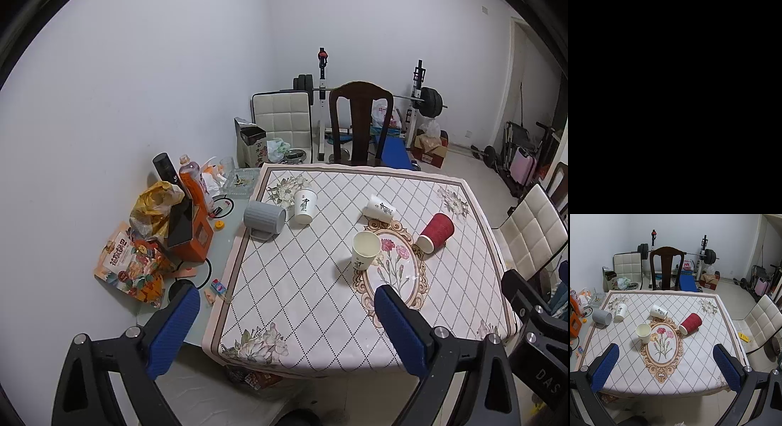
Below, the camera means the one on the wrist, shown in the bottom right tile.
The width across the red ribbed cup seen at <690, 323> works out to 8 cm.
Measured point to point, the red ribbed cup seen at <690, 323> and the white paper cup seen at <659, 311> are 19 cm apart.
The estimated length of the red ribbed cup seen at <690, 323> is 13 cm.
The estimated depth of the dark wooden chair seen at <666, 269> from the camera is 137 cm.
